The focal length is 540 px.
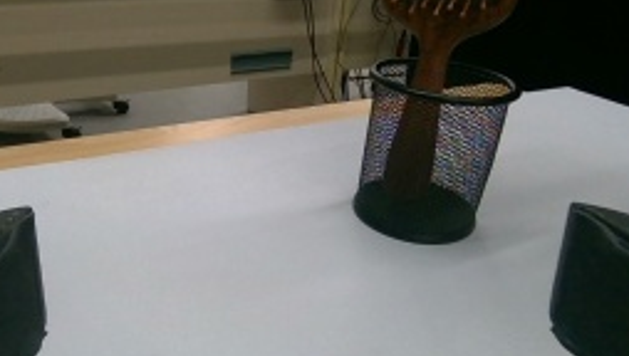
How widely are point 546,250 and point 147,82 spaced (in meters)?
1.338

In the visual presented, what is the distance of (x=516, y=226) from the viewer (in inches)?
15.27

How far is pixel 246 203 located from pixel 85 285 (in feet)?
0.434

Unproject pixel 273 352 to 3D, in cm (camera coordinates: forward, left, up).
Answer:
(25.1, 2.0, -8.2)

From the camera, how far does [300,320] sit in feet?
0.898

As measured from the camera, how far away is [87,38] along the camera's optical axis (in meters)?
1.349

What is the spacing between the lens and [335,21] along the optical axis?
1738 millimetres

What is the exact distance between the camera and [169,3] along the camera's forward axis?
143.2 cm

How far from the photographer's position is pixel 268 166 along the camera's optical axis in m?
0.434

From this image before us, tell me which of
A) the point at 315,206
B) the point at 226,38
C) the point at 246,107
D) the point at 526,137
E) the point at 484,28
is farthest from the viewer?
the point at 246,107

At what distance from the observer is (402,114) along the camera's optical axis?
1.084 ft

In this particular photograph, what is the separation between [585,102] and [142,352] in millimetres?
607

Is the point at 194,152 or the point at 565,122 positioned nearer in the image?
the point at 194,152

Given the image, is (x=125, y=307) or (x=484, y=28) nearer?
(x=125, y=307)

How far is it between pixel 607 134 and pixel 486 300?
0.353 metres

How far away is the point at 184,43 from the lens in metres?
1.506

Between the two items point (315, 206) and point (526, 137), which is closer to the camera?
point (315, 206)

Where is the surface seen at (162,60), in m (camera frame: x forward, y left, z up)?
(1.495, 0.435, 0.335)

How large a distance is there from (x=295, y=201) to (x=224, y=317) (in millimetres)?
135

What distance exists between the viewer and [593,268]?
0.087 meters

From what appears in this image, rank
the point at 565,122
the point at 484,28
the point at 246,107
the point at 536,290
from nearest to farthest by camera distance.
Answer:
the point at 536,290 < the point at 484,28 < the point at 565,122 < the point at 246,107

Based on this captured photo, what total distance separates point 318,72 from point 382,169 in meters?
1.477

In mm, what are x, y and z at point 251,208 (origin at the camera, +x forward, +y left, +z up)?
(371, 45, -21)
